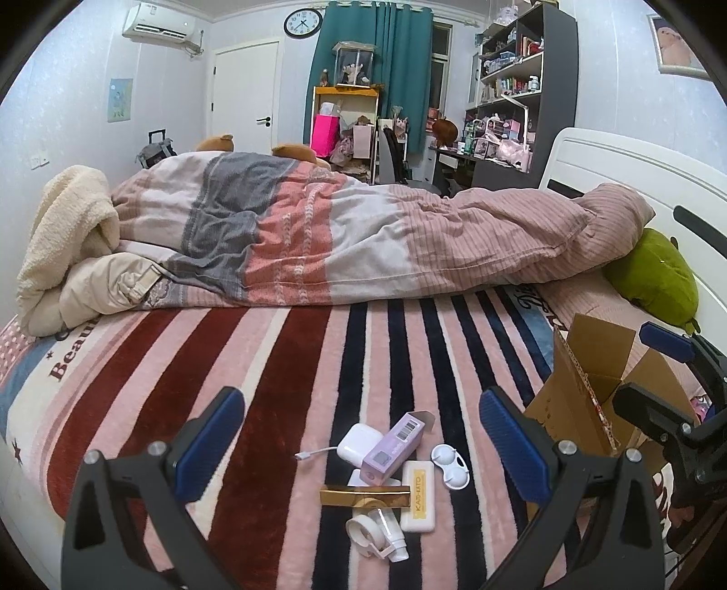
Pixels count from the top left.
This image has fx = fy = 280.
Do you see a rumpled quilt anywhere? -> Yes.
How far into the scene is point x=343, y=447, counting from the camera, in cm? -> About 27.8 cm.
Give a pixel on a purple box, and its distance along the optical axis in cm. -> x=394, y=447, 25.3 cm
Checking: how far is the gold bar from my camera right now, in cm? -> About 22.2 cm.
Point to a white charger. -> x=359, y=443
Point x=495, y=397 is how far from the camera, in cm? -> About 9.7 cm.
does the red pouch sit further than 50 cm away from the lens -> I'd need a view that shows the red pouch, and this one doesn't.
